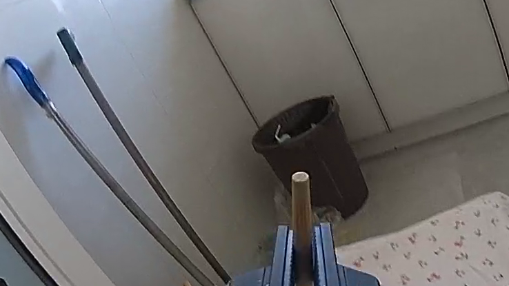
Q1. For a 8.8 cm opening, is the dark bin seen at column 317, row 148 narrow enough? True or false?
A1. false

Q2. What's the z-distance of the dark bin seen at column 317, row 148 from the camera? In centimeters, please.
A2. 108.0

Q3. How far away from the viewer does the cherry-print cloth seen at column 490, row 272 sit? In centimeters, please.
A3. 47.2

